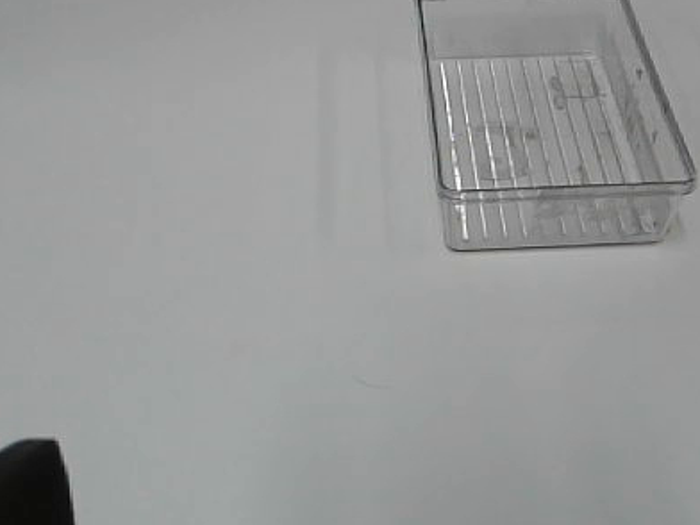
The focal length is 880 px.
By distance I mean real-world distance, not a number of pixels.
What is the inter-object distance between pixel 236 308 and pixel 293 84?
18.4 centimetres

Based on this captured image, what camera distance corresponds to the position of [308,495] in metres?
0.39

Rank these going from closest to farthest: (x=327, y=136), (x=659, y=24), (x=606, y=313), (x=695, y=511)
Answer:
(x=695, y=511)
(x=606, y=313)
(x=327, y=136)
(x=659, y=24)

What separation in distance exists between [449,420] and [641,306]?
123 millimetres

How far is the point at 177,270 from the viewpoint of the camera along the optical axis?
47.4 centimetres

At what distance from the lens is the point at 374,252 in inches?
18.78

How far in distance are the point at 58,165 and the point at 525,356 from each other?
29.4cm

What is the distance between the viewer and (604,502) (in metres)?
0.38

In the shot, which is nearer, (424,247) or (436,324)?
(436,324)

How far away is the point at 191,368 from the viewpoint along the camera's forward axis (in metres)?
0.43

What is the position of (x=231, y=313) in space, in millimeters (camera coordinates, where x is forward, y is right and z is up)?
(454, -60, -26)

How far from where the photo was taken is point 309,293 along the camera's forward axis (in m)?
0.46

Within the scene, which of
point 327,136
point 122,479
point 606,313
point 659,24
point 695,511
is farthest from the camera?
point 659,24

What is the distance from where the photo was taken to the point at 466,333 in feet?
1.44

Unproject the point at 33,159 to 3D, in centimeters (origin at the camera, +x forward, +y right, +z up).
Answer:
(53.6, -18.4, 6.0)

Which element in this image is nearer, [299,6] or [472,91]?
[472,91]

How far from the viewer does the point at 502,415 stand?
407mm

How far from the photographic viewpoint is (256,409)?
0.42 m

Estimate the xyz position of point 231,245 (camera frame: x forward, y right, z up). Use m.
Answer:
(0.485, -0.064, 0.009)

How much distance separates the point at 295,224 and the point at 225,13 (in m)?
0.21

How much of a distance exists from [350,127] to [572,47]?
0.17 m

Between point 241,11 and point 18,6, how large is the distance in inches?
6.11

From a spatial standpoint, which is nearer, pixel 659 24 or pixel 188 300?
pixel 188 300
